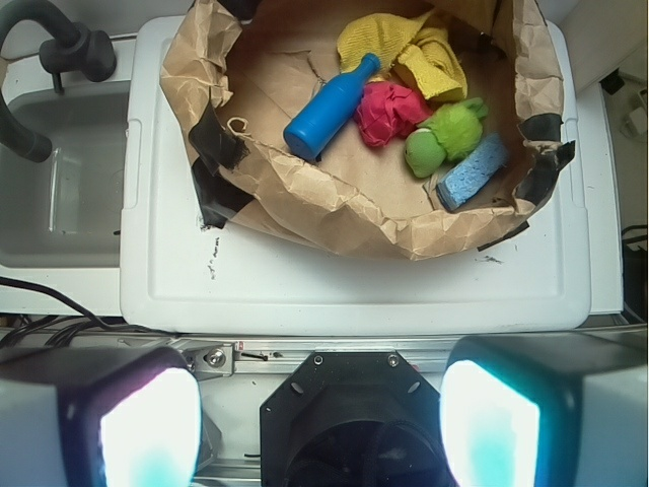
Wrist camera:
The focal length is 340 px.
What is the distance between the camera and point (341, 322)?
275 millimetres
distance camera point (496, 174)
271 millimetres
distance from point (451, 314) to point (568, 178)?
165 millimetres
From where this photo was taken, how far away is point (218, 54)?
209 millimetres
